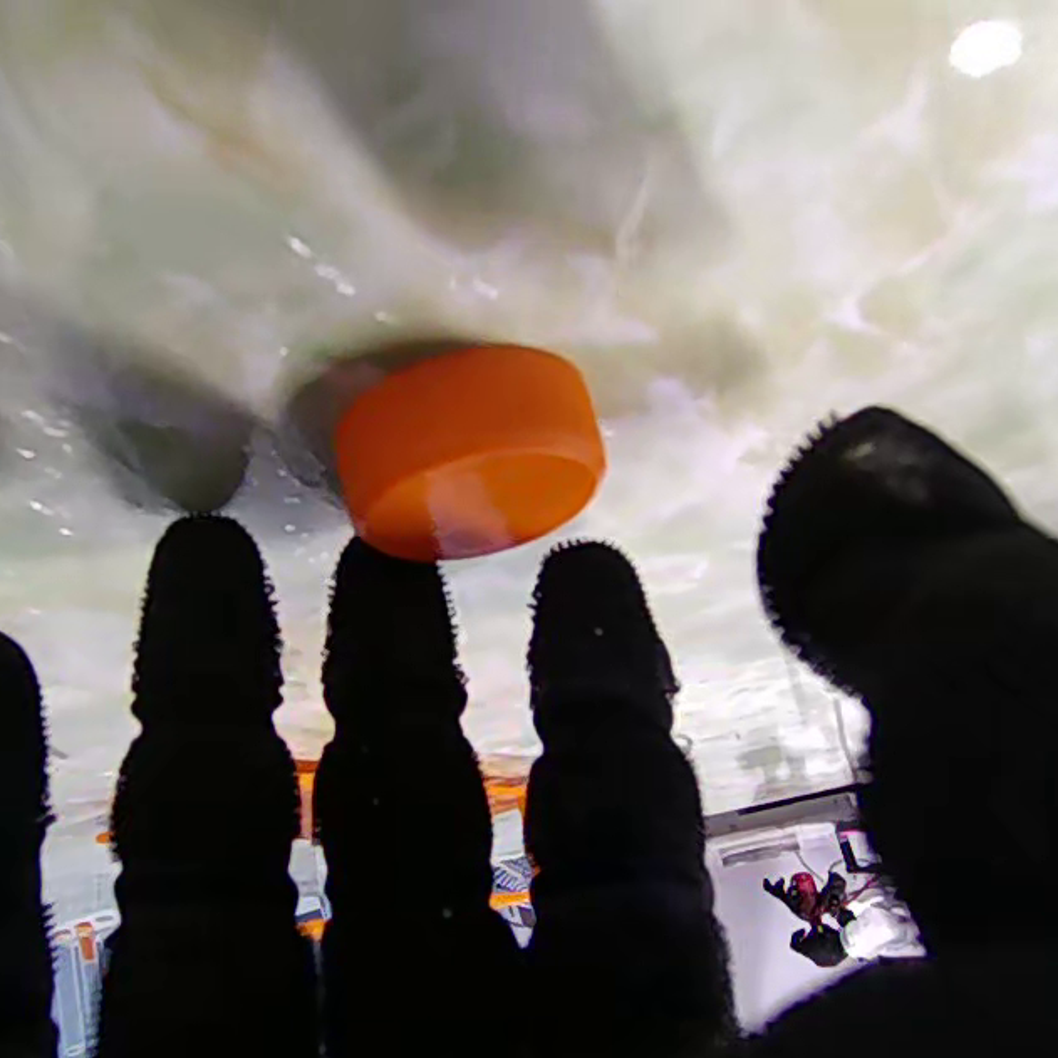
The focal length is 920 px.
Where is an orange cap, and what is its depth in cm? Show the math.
Pixel: (463, 438)
Opposite edges: (340, 485), (596, 421)
Size in the image = √((596 − 340)² + (485 − 421)²) = 264 px
True size ≈ 3.1 cm
Depth = focal length × true size / size in the image = 920 × 3.1 / 264 = 10.8 cm
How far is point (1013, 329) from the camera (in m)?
0.124
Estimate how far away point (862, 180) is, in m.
0.092
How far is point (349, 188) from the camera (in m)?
0.082
